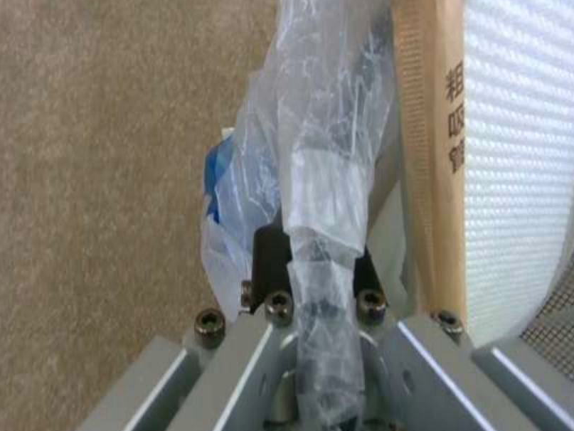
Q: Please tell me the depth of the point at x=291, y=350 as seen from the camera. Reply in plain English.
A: Along the camera's viewing axis, the point at x=291, y=350 is 9.6 centimetres out.
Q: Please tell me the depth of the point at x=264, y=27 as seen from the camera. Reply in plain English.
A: Along the camera's viewing axis, the point at x=264, y=27 is 46.5 centimetres out.
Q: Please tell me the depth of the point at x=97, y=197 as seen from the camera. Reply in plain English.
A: Along the camera's viewing axis, the point at x=97, y=197 is 34.9 centimetres out.
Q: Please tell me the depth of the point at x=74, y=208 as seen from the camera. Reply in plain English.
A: Along the camera's viewing axis, the point at x=74, y=208 is 33.9 centimetres out.
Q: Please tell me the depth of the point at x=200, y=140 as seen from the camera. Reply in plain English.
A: Along the camera's viewing axis, the point at x=200, y=140 is 39.9 centimetres out.
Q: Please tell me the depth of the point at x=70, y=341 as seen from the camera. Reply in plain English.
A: Along the camera's viewing axis, the point at x=70, y=341 is 31.0 centimetres out.
